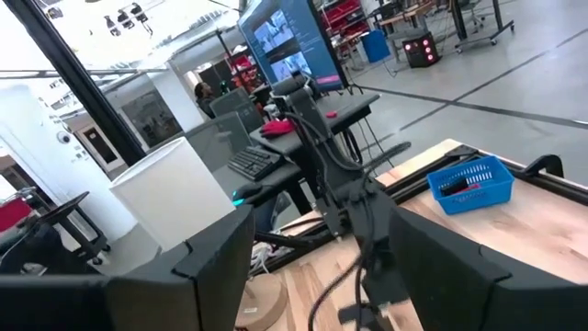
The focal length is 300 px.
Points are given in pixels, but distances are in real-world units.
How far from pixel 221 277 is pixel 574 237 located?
65.7 centimetres

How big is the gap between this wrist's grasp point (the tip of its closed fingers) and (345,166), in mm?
389

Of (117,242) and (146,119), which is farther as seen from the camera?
(146,119)

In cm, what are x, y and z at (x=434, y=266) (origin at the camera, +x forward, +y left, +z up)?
(7.7, -3.6, -2.6)

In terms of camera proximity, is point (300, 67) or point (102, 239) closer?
point (300, 67)

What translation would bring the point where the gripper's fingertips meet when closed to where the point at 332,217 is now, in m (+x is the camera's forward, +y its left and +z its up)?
(0.712, -0.094, -0.119)

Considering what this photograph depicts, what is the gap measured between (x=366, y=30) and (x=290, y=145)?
5.549 metres

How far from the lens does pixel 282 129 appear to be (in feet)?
4.361

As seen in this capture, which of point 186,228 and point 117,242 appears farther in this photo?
point 117,242

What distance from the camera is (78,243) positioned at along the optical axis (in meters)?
3.532

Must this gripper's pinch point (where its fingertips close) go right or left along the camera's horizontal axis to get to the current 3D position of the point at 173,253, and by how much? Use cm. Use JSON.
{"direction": "left", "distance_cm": 3.8}

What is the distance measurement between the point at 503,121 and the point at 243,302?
8.831ft

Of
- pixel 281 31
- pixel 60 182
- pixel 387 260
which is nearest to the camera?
pixel 387 260

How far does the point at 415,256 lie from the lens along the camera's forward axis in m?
0.086

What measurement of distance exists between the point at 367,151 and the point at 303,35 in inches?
90.91

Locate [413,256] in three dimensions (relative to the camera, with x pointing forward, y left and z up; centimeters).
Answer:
(8.7, -3.5, -2.6)

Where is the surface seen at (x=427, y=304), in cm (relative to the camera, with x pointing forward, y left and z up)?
(8.1, -3.6, -3.8)

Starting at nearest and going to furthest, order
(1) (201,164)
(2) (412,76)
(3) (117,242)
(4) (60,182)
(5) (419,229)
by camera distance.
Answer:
1. (5) (419,229)
2. (1) (201,164)
3. (4) (60,182)
4. (3) (117,242)
5. (2) (412,76)

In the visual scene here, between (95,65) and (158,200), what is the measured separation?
16.445ft

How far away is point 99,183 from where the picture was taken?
153.19 inches

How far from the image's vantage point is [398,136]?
123.86 inches

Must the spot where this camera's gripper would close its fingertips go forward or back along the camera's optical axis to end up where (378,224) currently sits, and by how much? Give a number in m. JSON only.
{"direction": "forward", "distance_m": 0.273}

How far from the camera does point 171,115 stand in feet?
16.191

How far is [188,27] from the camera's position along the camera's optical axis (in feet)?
15.472

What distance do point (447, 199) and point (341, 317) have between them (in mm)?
380

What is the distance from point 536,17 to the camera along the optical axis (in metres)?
4.346

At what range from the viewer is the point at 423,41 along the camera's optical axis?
4.565m
